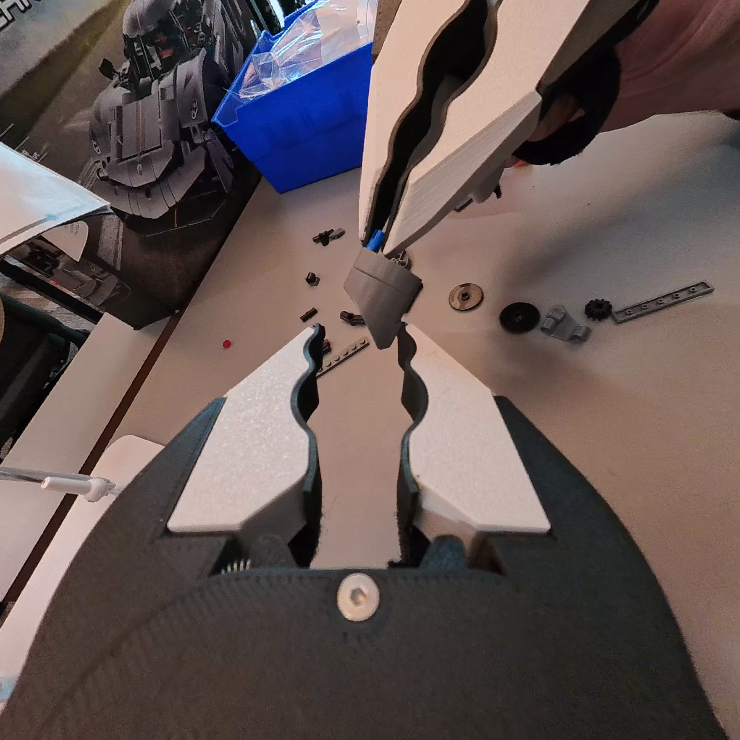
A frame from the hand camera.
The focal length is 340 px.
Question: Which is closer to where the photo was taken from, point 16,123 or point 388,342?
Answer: point 388,342

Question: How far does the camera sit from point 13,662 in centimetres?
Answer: 25.0

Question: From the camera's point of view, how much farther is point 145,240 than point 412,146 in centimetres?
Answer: 22.7

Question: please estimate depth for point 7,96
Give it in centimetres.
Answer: 24.9

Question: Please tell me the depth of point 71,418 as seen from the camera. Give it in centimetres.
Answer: 38.0

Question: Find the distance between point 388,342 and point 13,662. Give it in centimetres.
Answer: 37.7

